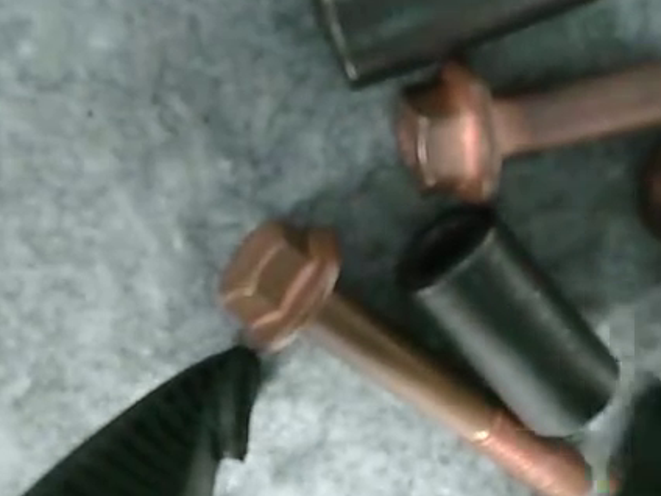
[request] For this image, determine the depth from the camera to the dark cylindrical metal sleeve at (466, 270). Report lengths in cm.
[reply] 9.4 cm.
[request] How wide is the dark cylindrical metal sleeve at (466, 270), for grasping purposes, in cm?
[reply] 1.6 cm.
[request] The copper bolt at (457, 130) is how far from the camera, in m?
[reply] 0.089 m.
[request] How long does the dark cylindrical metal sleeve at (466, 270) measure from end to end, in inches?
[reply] 1.5 in.
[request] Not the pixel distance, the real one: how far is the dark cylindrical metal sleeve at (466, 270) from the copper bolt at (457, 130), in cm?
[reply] 1.9 cm.
